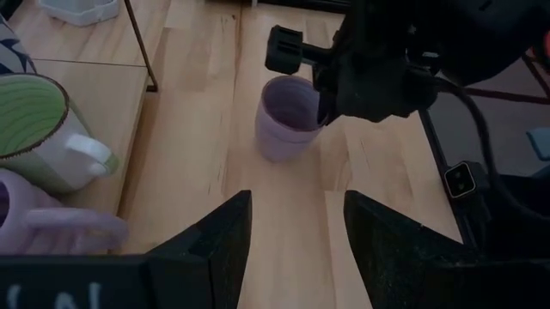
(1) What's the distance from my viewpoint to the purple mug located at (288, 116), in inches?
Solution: Close to 15.1 inches.
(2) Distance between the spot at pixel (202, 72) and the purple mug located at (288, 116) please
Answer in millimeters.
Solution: Around 197 millimeters, point to point.
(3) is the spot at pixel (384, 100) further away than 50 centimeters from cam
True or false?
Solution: False
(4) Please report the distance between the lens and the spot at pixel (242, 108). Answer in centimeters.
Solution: Close to 45.3 centimeters.
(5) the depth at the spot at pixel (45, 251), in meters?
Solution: I'd estimate 0.209 meters.
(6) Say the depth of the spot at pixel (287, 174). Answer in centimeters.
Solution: 40.5 centimeters from the camera.
